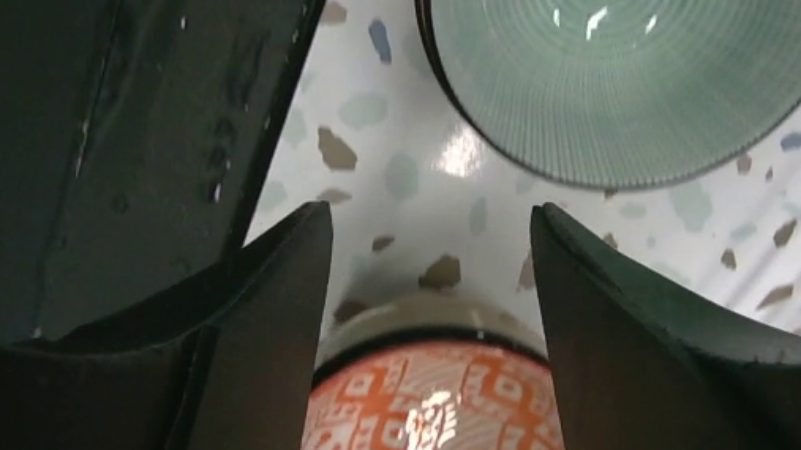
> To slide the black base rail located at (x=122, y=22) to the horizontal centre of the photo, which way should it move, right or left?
Right
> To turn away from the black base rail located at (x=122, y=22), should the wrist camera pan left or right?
Right
